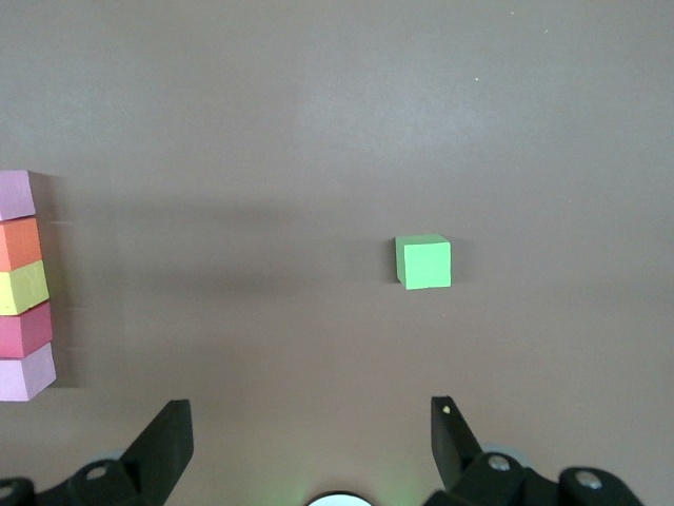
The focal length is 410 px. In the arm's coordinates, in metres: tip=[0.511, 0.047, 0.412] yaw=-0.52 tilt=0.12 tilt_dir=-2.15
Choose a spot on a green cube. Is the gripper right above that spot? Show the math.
Green cube: pixel (422, 255)
Where the gripper would land: (330, 227)
Offset right in the image ≈ 0.118 m
Offset up in the image ≈ -0.028 m
Image right, in the arm's axes = (cos(yaw), sin(yaw)) = (cos(-0.52), sin(-0.52)) = (0.868, -0.497)
Image up, in the arm's axes = (-sin(yaw), cos(yaw)) = (0.497, 0.868)
Move = offset right × image right + offset up × image up = 0.118 × (0.868, -0.497) + (-0.028) × (0.497, 0.868) = (0.089, -0.083) m
New position = tip + move = (0.511, 0.047) + (0.089, -0.083) = (0.600, -0.036) m
Distance to move = √(0.089² + (-0.083)²) = 0.122 m
Lined up (within 0.02 m)? 0.122 ≥ 0.02, so no
